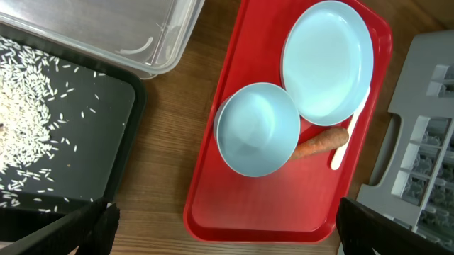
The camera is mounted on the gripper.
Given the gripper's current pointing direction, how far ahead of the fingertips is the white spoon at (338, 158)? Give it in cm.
27.0
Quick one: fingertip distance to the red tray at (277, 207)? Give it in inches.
12.3
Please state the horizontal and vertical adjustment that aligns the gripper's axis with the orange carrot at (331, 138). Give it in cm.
right: 16.4 and down: 10.1
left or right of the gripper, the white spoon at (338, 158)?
right
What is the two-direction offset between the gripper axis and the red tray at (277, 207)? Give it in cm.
right: 8.2 and down: 21.3
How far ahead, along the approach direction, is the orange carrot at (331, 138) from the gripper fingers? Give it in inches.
9.7
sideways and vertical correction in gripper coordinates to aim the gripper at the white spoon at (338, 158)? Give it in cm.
right: 19.5 and down: 15.4
